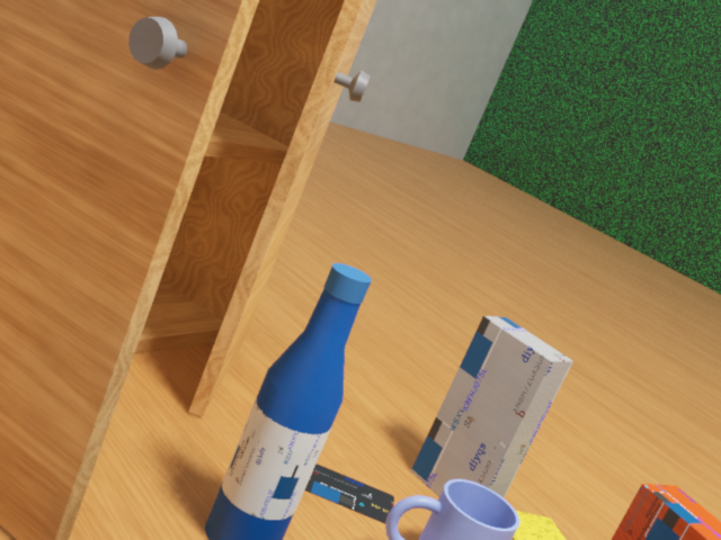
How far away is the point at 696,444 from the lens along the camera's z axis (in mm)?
1334

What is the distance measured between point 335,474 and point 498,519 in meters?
0.165

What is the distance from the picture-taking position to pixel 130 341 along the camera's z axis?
51.4cm

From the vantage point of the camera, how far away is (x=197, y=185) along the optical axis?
1.022 m

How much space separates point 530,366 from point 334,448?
216mm

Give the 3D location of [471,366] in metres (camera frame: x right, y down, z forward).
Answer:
(0.108, 0.094, 0.834)

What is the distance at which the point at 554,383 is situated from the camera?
800 millimetres

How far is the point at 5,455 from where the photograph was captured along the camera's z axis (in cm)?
56.3

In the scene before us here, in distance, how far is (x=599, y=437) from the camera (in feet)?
3.922

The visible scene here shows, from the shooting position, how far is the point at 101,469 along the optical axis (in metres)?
0.675

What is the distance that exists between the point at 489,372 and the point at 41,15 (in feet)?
1.655

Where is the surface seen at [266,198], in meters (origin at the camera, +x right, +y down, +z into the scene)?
(-0.107, -0.081, 0.971)

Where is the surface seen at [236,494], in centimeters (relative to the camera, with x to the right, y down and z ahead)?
(-9.1, 16.5, 62.8)

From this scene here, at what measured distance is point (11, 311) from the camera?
55.1cm

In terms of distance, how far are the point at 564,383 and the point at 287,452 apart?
846 millimetres

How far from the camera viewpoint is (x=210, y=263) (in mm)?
1016
